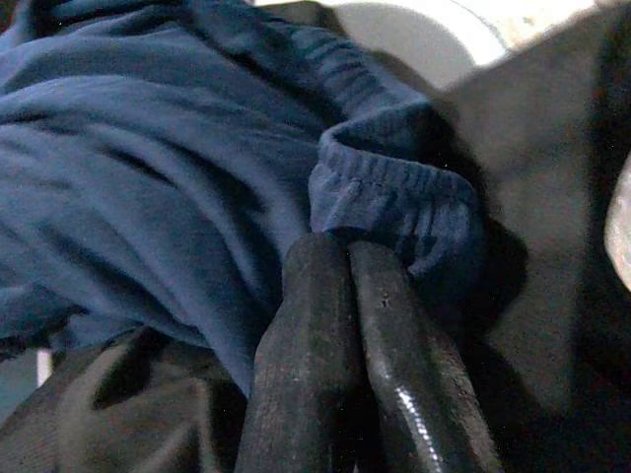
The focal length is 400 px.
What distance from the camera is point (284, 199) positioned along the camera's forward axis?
3.93 inches

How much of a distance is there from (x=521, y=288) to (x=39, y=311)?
0.12 m

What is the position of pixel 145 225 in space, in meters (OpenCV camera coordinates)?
(-0.040, -0.003, 0.092)

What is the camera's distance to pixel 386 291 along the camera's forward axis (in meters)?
0.06

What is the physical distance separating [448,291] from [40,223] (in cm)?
10.0

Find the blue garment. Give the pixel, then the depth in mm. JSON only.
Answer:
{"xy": [394, 192], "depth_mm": 94}

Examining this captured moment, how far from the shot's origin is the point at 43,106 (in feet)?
0.35

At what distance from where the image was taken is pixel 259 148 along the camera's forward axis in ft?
0.35

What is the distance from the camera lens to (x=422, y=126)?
0.11m

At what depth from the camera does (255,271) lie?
94 millimetres

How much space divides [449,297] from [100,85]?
111 millimetres

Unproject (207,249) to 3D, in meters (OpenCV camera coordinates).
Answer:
(-0.026, 0.003, 0.093)

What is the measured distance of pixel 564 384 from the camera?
0.09 metres

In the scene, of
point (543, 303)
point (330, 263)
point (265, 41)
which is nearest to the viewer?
point (330, 263)

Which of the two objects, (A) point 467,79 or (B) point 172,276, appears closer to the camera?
(B) point 172,276

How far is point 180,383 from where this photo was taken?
97 mm

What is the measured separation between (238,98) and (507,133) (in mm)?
81
